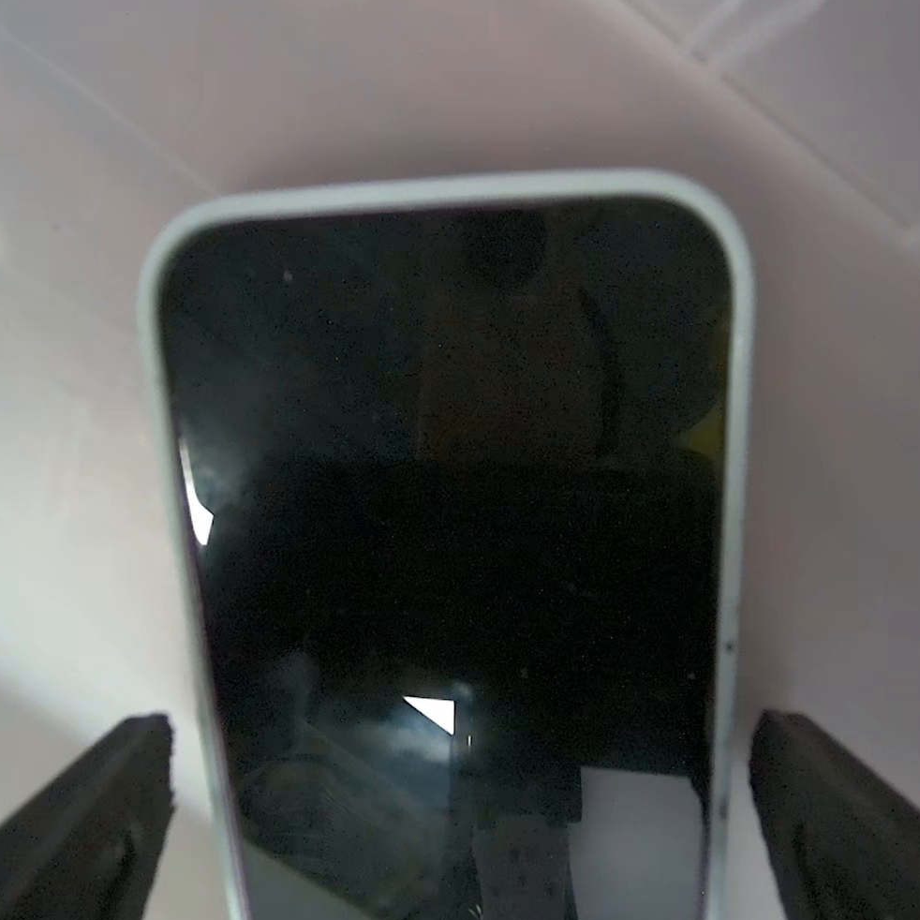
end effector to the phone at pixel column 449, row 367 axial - 1.4 centimetres
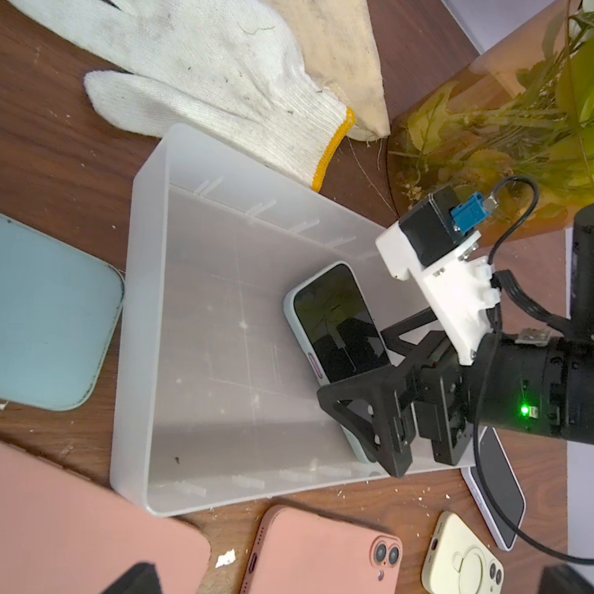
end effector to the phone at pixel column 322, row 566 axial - 13.0 centimetres
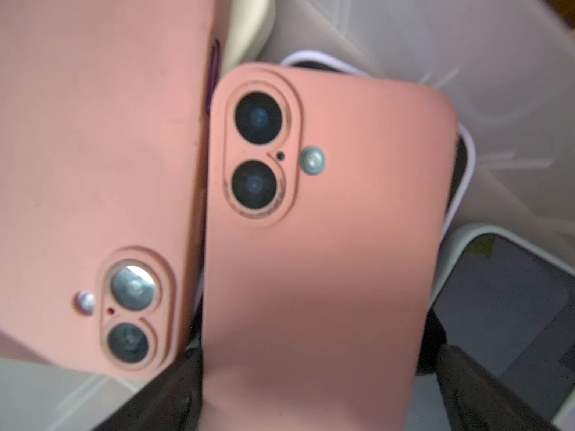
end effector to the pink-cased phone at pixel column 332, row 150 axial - 1.2 centimetres
